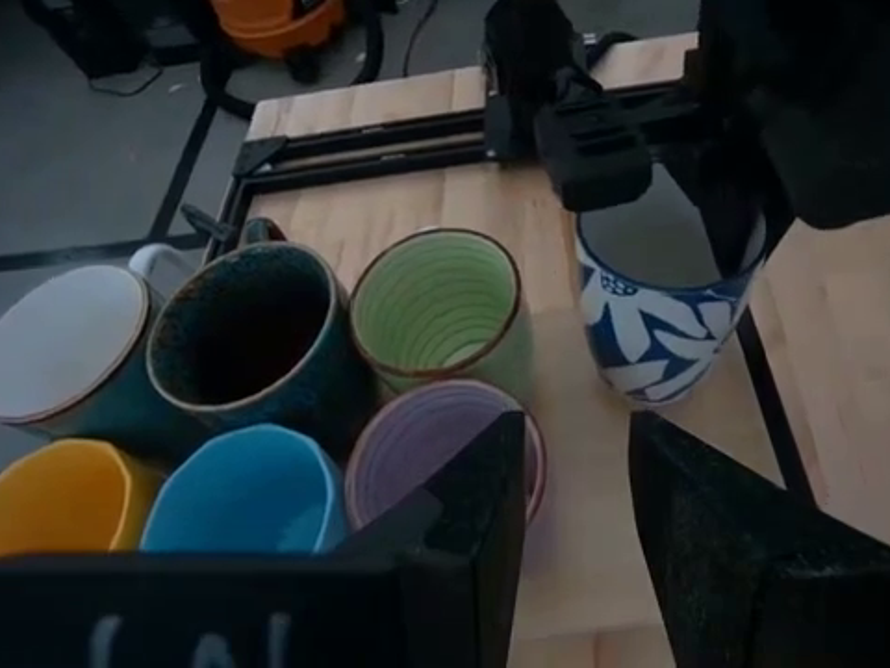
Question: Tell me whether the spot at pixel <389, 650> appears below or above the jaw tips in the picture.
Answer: below

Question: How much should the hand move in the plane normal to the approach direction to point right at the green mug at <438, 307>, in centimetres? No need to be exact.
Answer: left by 6 centimeters and down by 4 centimeters

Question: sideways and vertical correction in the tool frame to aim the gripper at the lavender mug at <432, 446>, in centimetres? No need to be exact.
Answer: left by 6 centimeters and down by 9 centimeters

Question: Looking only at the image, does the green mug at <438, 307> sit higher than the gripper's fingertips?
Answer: yes

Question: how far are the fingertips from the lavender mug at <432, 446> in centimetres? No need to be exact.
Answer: 19 centimeters

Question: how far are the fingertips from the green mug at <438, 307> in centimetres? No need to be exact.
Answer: 23 centimeters

